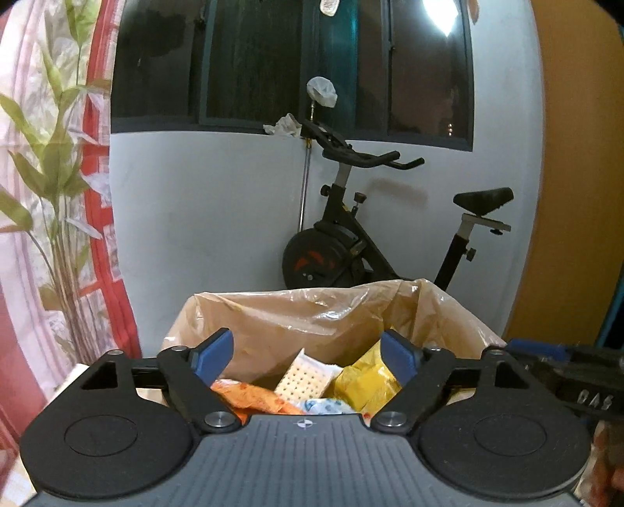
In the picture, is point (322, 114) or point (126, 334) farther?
point (322, 114)

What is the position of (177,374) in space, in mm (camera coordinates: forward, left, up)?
(79, 39, -33)

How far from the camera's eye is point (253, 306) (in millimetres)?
326

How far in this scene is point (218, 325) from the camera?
319mm

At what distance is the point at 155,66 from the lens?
2.999ft

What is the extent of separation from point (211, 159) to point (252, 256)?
52.6 centimetres

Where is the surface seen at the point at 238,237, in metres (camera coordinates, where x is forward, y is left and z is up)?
(1.342, 0.308, 0.130)

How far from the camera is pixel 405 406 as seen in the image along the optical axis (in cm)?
6.4

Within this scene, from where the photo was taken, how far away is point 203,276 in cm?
121.8

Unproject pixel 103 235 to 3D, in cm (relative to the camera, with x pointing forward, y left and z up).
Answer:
(57.4, 47.9, 7.1)

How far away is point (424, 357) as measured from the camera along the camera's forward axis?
0.10m

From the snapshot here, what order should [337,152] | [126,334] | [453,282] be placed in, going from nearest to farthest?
[126,334] → [337,152] → [453,282]

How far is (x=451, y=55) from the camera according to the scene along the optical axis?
1.02 meters

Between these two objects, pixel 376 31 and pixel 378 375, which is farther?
pixel 376 31

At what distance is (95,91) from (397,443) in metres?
0.75

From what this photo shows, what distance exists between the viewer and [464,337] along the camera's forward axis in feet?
0.87

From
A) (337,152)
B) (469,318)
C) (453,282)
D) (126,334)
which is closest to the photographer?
(469,318)

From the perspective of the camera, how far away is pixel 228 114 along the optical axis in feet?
4.18

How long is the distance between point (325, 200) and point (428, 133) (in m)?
0.69

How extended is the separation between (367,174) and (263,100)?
0.71 metres

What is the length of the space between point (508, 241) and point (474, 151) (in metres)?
0.42

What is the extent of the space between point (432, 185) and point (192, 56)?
1.29m
